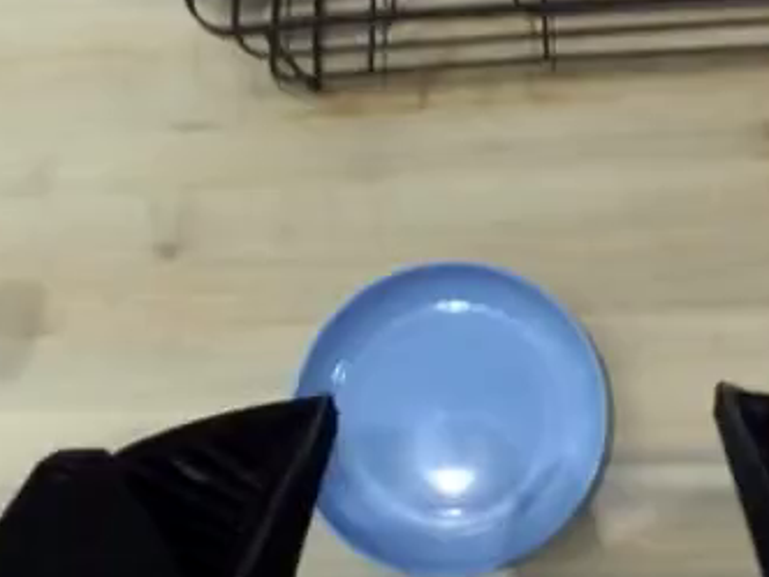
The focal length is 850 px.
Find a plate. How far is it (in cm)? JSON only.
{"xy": [452, 415], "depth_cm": 49.2}
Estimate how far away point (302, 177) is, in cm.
53.4
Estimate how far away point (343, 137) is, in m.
0.538
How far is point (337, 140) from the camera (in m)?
0.538
